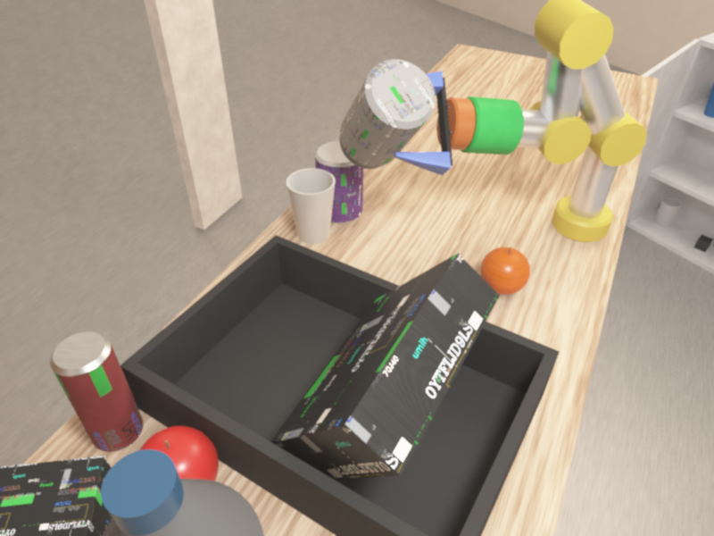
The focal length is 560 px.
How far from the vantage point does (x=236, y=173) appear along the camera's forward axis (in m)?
2.322

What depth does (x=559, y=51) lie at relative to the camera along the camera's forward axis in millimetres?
652

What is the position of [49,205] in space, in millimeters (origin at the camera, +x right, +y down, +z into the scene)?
(-1297, -265, 2364)

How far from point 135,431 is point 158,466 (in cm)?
38.8

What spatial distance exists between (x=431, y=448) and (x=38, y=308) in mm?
1753

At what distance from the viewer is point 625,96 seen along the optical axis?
1260 millimetres

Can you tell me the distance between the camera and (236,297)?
0.697 m

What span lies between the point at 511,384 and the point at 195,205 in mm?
1763

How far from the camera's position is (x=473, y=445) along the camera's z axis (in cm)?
59.2

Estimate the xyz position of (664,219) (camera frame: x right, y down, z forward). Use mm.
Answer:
(1226, -194, 2234)

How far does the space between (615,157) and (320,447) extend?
0.569 meters

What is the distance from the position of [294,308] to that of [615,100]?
1.630 feet

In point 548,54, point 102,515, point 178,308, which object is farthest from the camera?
point 178,308

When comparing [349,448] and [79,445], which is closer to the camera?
[349,448]

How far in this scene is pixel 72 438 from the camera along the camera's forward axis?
59.8 centimetres

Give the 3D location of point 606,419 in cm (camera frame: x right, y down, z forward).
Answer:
(70.7, 42.9, 158.9)

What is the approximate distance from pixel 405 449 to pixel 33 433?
147.5cm

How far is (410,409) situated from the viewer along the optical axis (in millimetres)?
451

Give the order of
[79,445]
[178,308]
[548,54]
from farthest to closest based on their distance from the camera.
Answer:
1. [178,308]
2. [548,54]
3. [79,445]

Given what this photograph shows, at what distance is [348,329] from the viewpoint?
71.6 centimetres

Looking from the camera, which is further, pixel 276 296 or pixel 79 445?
pixel 276 296

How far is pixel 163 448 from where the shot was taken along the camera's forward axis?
510 millimetres
